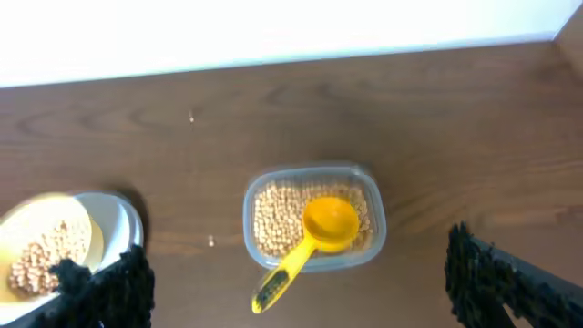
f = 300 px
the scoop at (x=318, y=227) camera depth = 343mm
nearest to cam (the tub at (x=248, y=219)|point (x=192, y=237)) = the tub at (x=248, y=219)
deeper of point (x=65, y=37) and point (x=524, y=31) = point (x=524, y=31)
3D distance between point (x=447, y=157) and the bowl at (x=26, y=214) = 571mm
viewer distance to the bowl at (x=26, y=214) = 347mm
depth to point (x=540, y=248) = 379mm
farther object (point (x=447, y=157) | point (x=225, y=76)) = point (x=225, y=76)
